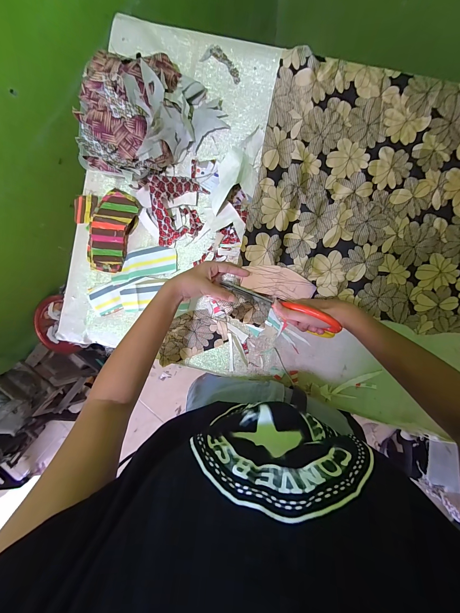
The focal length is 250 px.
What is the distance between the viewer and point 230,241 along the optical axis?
18.60 inches

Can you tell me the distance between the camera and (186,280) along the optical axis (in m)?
0.407

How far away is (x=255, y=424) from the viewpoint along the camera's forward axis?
0.277 meters

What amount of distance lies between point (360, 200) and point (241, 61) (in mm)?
322

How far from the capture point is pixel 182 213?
478mm

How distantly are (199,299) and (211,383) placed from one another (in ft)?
0.540

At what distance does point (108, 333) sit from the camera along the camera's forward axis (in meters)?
0.520

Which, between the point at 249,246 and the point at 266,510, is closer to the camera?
the point at 266,510

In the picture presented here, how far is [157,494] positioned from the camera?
19.2 centimetres

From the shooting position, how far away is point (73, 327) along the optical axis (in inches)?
20.09

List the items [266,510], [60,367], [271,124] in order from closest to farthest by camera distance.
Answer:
1. [266,510]
2. [271,124]
3. [60,367]

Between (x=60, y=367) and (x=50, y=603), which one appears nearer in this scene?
(x=50, y=603)

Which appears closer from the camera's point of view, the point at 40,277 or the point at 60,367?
the point at 40,277

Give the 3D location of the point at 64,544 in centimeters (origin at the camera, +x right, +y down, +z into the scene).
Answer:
(-10.2, 14.7, 15.5)

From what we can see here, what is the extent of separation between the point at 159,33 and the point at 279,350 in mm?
599

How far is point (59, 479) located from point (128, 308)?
319 millimetres

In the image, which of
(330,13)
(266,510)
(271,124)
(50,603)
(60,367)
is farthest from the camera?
(60,367)

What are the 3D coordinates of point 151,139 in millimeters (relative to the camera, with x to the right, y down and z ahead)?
(-127, -271, 408)

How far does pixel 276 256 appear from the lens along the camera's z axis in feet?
1.512

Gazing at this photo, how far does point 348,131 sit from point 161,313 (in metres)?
0.446

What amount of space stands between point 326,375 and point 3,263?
1023 mm

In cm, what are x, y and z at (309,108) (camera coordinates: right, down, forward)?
(13.8, -34.4, 43.6)

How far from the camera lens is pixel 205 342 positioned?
494 mm
